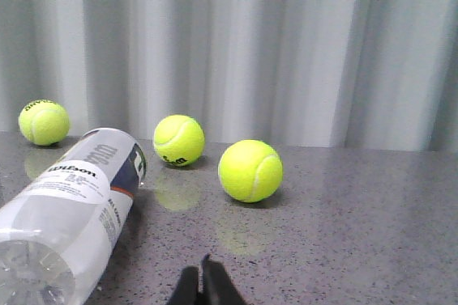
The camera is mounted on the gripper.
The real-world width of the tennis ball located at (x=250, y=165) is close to 0.064 m.
